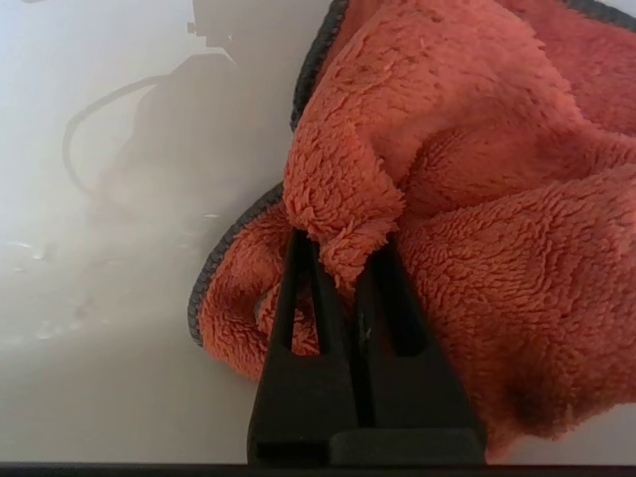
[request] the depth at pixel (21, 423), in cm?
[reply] Roughly 13.6 cm.
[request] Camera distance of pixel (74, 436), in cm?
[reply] Looks like 13.3 cm.
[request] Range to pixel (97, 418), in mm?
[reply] About 136 mm from the camera.
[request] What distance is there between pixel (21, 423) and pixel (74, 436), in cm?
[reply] Just about 2.0 cm.
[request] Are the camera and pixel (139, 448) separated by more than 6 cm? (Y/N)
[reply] Y
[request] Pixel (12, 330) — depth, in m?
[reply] Estimated at 0.145 m.
